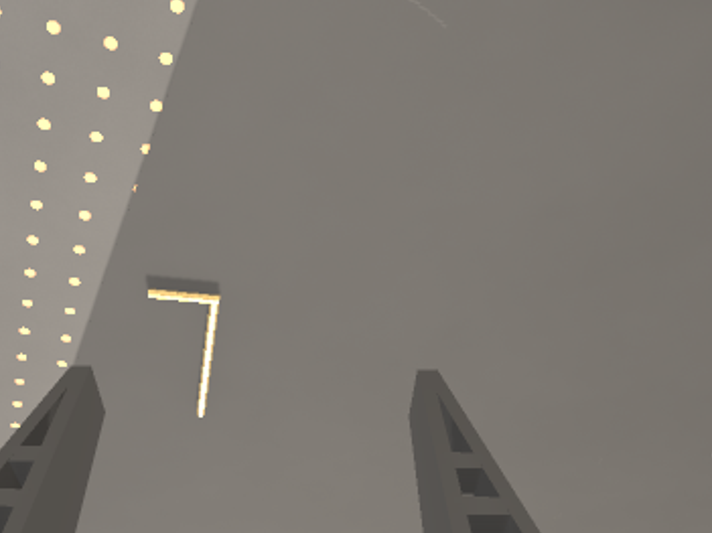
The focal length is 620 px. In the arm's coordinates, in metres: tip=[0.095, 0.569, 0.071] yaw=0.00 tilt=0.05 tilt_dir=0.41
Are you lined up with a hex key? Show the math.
Hex key: pixel (207, 339)
Where the gripper would land: (259, 194)
Error right in the picture ≈ -0.021 m
Error up in the picture ≈ -0.062 m
Picture right, in the arm's axes = (cos(yaw), sin(yaw)) = (cos(0.00), sin(0.00)) = (1.000, 0.000)
Picture up, in the arm's axes = (-sin(yaw), cos(yaw)) = (0.000, 1.000)
Move = error right × picture right + error up × picture up = -0.021 × (1.000, 0.000) + (-0.062) × (0.000, 1.000) = (-0.021, -0.062) m
Goal = tip + move = (0.095, 0.569) + (-0.021, -0.062) = (0.074, 0.507) m
Distance to move = √((-0.021)² + (-0.062)²) = 0.065 m
Lined up (within 0.02 m)? 0.065 ≥ 0.02, so no
